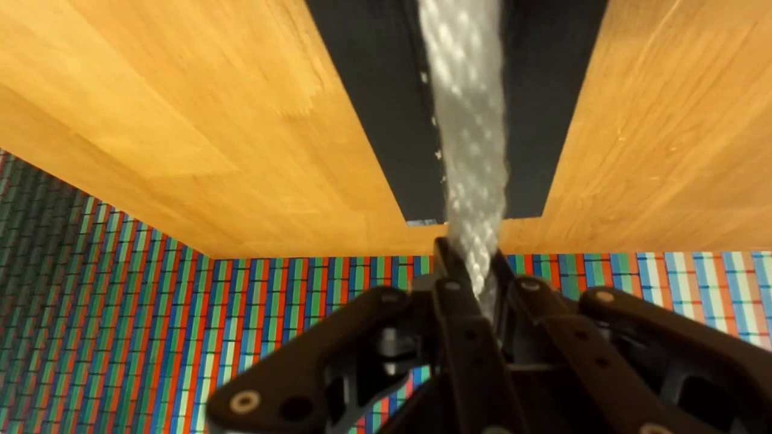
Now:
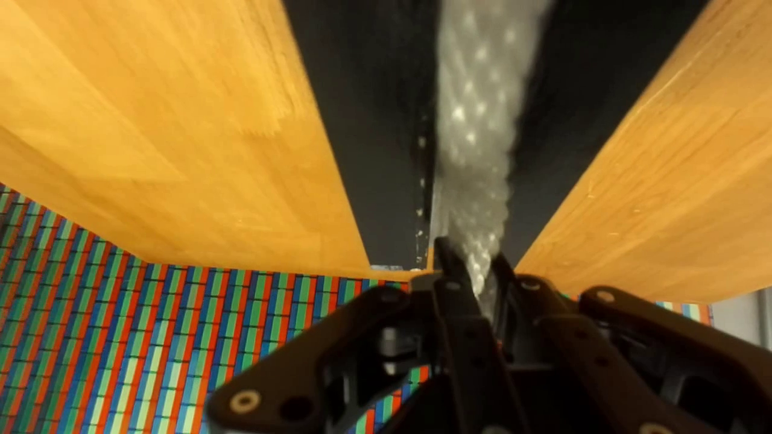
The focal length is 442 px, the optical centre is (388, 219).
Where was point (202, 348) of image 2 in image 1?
[270, 340]
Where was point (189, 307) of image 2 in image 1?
[255, 303]
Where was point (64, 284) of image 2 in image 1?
[144, 292]
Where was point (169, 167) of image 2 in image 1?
[222, 159]
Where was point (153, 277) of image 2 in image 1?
[220, 278]
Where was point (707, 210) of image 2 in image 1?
[748, 139]
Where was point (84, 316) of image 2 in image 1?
[163, 318]
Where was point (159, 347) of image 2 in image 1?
[231, 342]
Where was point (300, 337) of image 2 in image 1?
on the gripper
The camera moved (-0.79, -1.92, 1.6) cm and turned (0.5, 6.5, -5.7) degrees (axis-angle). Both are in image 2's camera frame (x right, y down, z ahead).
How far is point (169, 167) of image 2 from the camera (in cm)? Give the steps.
Match in image 1: (222, 159)
Lens distortion: small
Without the rotation = (222, 159) rotated by (-0.5, -6.5, 5.7) degrees = (169, 140)
Disparity in y = 140 - 167 = -27 px
Pixels from centre = 140 - 219 = -79 px
Depth = (focal length * move down - pixels from centre * move ahead) / disparity = (442 * (-1.92) - (-79) * 1.6) / (-27) = (-848.64 - (-126.4)) / (-27) = -722.24 / (-27) = 26.7 cm
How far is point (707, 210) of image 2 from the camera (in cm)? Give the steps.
Match in image 1: (748, 139)
Lens distortion: small
Without the rotation = (748, 139) rotated by (-0.5, -6.5, 5.7) degrees = (676, 180)
Disparity in x = 676 - 707 = -31 px
Pixels from centre = 676 - 388 = 288 px
Depth = (focal length * move right - pixels from centre * move ahead) / disparity = (442 * (-0.79) - 288 * 1.6) / (-31) = (-349.18 - 460.8) / (-31) = -809.98 / (-31) = 26.1 cm
